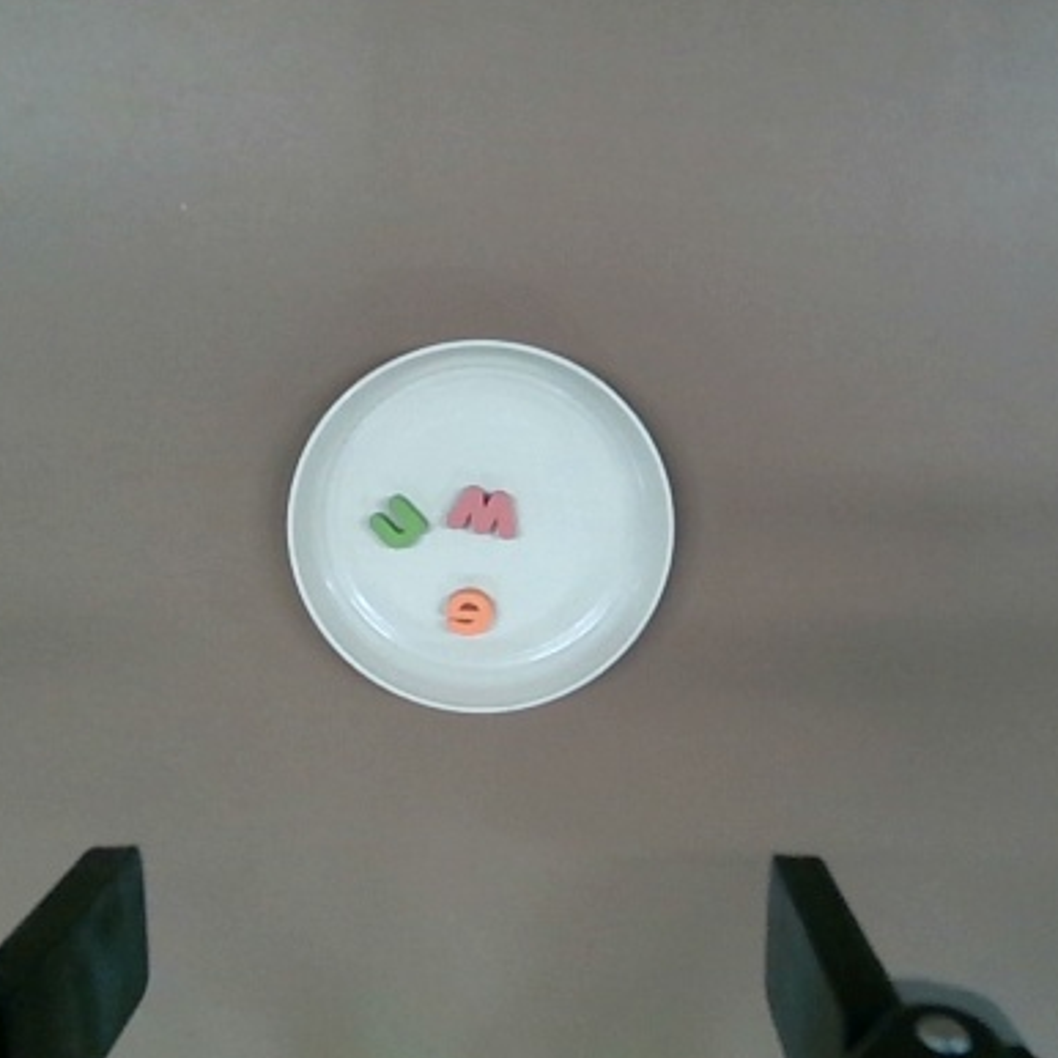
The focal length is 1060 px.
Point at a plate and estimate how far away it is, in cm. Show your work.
Location: (557, 431)
Edges: (286, 527), (675, 527)
Size in the image = 675 - 286 = 389 px
Actual size ≈ 20.1 cm
Distance from the camera = focal length × actual size / size in the image = 1060 × 20.1 / 389 = 54.8 cm
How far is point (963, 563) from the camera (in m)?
0.582
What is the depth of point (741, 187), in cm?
53.5
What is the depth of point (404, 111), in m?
0.523
